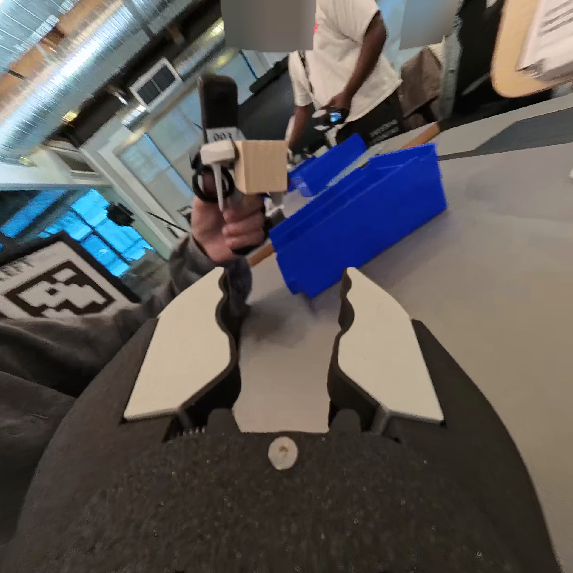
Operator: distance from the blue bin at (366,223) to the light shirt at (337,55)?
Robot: Roughly 113.1 cm.
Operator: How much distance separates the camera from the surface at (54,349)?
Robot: Roughly 33.1 cm.
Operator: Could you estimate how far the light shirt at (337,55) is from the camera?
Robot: Roughly 104.3 cm.
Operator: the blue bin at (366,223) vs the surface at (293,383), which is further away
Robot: The blue bin at (366,223).
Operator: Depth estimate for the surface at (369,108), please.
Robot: Roughly 106.5 cm.
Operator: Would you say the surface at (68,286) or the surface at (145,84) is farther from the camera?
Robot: The surface at (145,84).
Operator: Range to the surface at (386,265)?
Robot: Roughly 36.3 cm.
